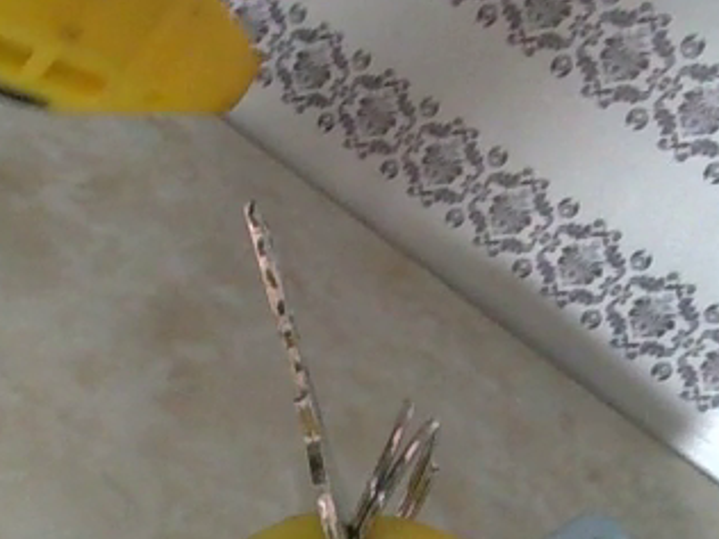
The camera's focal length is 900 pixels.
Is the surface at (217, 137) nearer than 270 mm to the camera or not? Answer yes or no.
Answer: no
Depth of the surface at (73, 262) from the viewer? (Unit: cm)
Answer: 49 cm
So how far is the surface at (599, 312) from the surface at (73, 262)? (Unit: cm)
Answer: 36 cm
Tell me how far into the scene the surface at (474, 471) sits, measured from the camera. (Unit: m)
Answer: 0.52 m
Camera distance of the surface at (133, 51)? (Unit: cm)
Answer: 15 cm
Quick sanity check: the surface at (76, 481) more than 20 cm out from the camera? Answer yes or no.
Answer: yes
